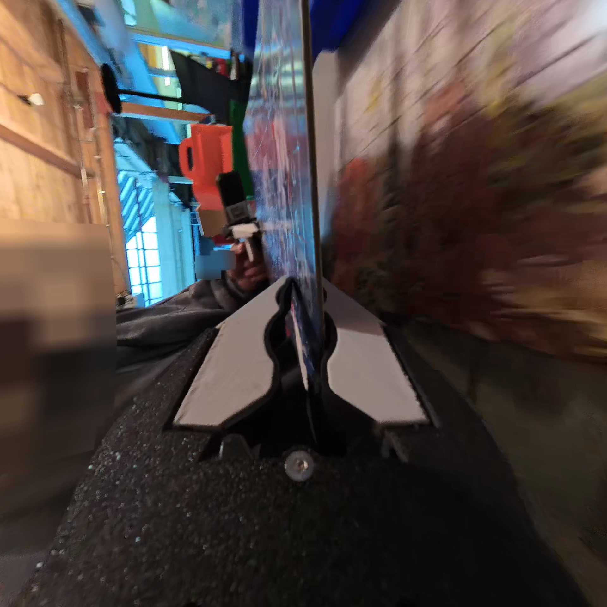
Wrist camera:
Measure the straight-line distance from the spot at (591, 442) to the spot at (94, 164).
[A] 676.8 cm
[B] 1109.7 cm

[A]

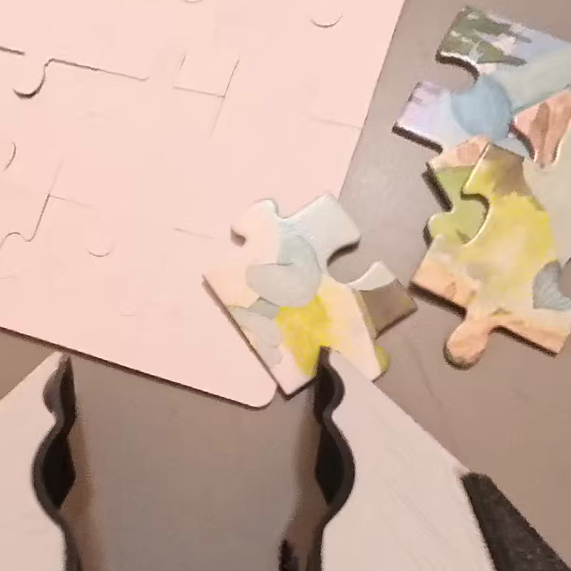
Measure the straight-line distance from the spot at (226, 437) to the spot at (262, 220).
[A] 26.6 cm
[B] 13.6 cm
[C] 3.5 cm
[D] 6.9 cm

[D]

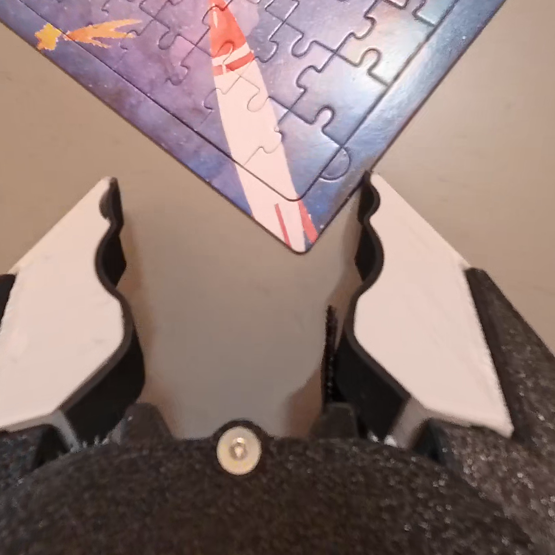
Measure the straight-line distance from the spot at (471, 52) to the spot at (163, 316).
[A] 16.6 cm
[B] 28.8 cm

[A]

